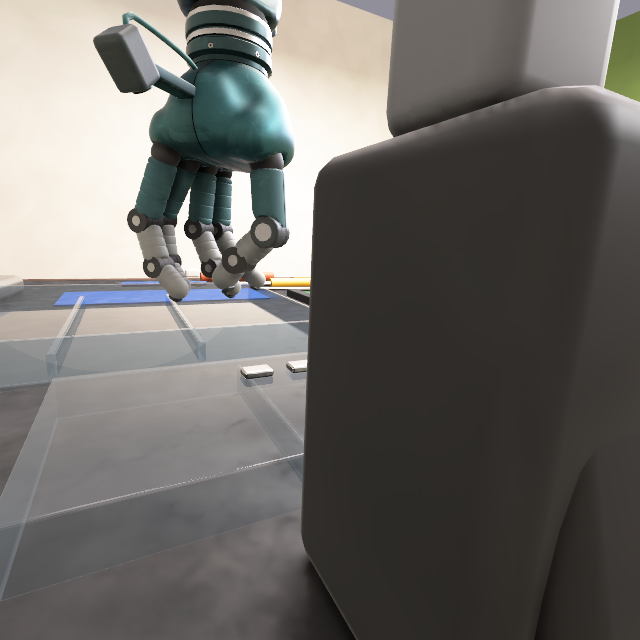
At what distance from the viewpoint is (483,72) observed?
0.370 feet

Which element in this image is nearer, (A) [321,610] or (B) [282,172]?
(A) [321,610]

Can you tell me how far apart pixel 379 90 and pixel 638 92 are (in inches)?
72.82

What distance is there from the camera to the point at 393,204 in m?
0.13

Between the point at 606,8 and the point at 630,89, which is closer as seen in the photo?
the point at 606,8

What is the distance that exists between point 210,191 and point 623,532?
1.020 ft

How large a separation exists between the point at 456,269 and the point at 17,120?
2.85 metres

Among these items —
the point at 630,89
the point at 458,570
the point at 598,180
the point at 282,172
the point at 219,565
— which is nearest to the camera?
the point at 598,180

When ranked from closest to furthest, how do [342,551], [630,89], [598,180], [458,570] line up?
[598,180] → [458,570] → [342,551] → [630,89]

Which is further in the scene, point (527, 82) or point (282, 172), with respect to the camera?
point (282, 172)

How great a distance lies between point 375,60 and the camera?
2.99m

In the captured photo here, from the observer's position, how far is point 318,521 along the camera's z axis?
194 mm

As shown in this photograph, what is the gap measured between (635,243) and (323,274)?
4.35 inches

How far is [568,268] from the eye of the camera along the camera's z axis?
0.281ft

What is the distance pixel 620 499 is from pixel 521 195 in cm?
9.2

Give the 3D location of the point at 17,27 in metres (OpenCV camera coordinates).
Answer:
(-1.606, -1.553, 2.034)

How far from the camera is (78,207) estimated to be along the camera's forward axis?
2.32 meters

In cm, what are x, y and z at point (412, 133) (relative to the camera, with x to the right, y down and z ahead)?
(3.1, -6.2, 12.6)

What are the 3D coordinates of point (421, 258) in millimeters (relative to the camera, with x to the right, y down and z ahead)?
(31, -19, 117)

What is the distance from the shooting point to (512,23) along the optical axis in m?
0.11

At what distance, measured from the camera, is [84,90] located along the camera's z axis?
2.22 metres

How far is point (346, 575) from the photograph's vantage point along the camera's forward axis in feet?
0.56

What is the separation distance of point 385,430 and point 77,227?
8.962 ft
